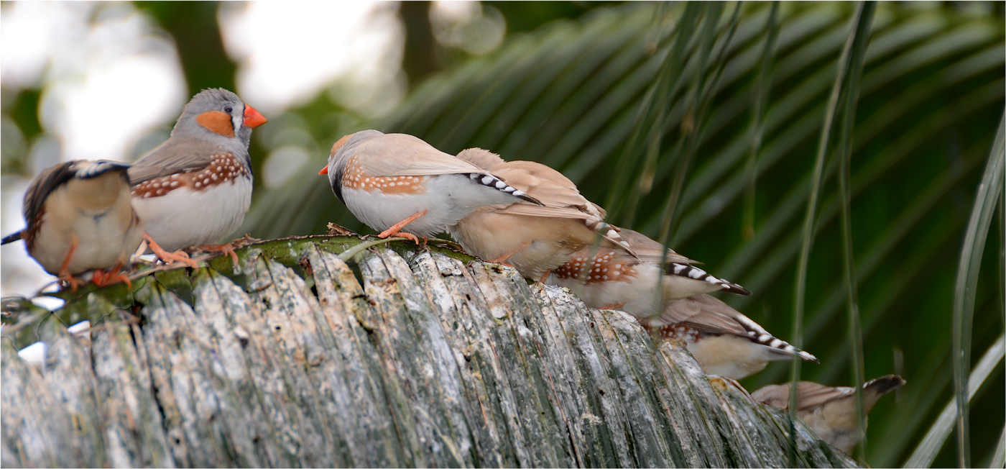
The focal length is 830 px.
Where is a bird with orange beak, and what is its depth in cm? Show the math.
Position in the image: (410, 184)
Endpoints: (322, 168), (540, 204)
Span in pixels = √((540 − 322)² + (204 − 168)²) = 221 px
Physical span ≈ 9.8 cm
Depth = focal length × physical span ÷ span in pixels = 830 × 9.8 ÷ 221 = 36.8 cm
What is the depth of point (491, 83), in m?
0.463
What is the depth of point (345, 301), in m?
0.269
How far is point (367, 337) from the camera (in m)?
0.262
